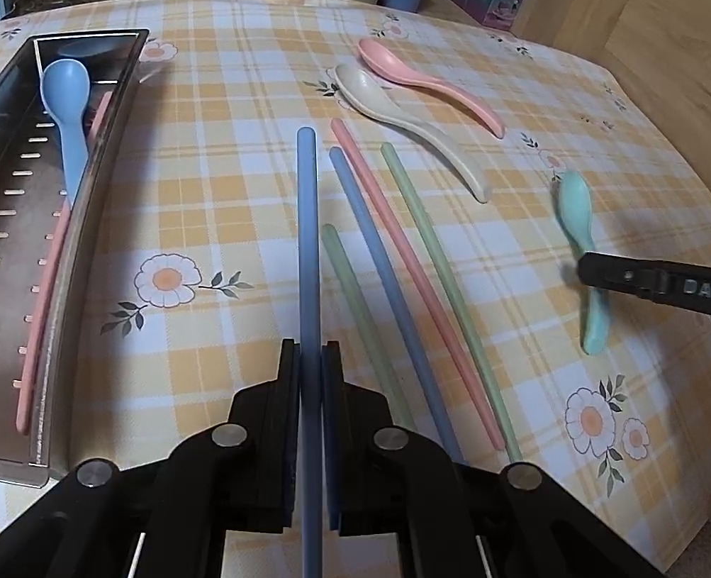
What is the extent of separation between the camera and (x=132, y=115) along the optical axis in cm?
24.1

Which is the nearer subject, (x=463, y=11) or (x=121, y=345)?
(x=121, y=345)

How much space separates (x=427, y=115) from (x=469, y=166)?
0.077 m

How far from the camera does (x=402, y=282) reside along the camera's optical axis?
0.725ft

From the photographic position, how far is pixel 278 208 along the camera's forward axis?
0.747 feet

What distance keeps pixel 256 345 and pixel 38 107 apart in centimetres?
23.2

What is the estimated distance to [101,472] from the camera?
0.204 ft

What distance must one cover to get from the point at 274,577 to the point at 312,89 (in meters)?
0.310

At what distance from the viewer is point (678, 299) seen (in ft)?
0.499

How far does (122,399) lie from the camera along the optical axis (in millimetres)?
152

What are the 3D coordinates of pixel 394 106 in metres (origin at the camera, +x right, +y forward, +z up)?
(0.031, 0.300, 0.133)

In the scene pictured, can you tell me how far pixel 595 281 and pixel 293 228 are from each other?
171 millimetres

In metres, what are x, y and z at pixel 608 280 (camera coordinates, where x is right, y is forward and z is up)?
(0.140, 0.212, 0.001)

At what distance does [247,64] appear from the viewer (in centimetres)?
30.5

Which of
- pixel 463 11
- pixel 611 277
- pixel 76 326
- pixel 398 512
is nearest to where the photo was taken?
pixel 398 512

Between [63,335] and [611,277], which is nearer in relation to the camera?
[63,335]

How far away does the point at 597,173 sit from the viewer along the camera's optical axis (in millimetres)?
356
